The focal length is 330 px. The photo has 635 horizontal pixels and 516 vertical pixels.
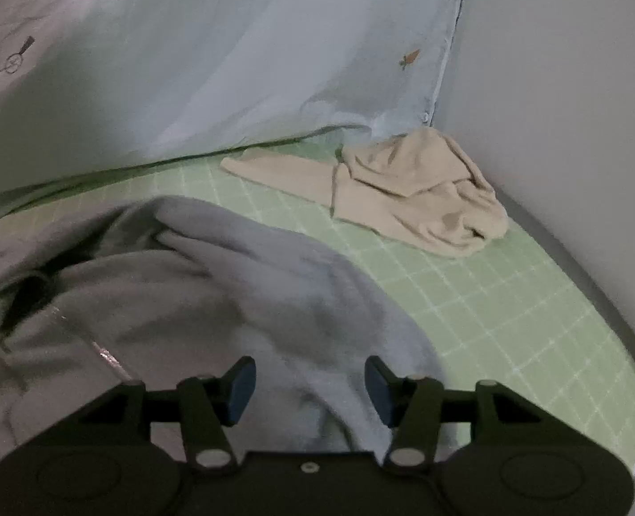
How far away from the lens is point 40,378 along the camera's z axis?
164 mm

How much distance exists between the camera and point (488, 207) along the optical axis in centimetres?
39.2

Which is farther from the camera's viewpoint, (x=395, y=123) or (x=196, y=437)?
(x=395, y=123)

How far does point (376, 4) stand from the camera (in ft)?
1.381

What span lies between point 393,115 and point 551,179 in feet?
1.042

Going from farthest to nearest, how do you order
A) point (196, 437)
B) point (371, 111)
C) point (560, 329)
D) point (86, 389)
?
point (371, 111) → point (560, 329) → point (86, 389) → point (196, 437)

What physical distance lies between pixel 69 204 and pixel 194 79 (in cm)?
23.8

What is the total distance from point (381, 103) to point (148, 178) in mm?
418

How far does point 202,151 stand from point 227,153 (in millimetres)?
42

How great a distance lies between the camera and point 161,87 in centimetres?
35.0

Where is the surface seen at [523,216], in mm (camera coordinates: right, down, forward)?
(342, -74, 472)

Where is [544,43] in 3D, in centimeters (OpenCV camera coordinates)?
(38.5, -37.6, 37.6)

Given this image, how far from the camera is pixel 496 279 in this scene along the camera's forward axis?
1.135 feet

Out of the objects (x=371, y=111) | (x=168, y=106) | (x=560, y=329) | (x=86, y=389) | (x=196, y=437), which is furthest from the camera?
(x=371, y=111)

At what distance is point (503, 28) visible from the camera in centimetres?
43.6

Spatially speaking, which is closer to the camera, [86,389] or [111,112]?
[86,389]

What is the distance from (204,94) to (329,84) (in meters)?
0.192

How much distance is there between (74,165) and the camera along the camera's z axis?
14.05 inches

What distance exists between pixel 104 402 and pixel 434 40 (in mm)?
705

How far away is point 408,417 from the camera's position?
0.068 meters

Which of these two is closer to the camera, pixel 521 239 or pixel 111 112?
pixel 111 112

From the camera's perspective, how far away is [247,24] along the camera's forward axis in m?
0.352

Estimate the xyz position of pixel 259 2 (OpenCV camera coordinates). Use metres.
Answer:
(-0.076, -0.347, 0.342)
